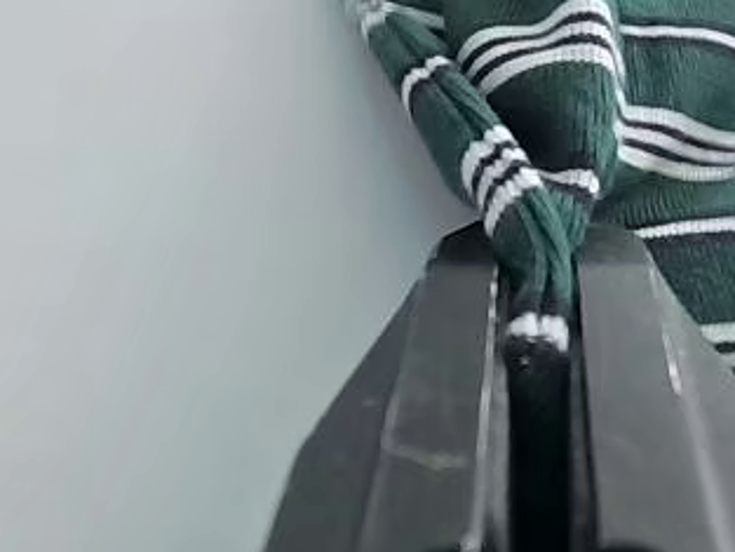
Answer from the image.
[INFO] the spot at <682, 184> z distance from camera: 4 inches
[INFO] camera depth of the spot at <628, 264>: 3 inches
[INFO] cloth position in the image: <536, 212>
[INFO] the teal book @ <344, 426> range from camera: No teal book in view
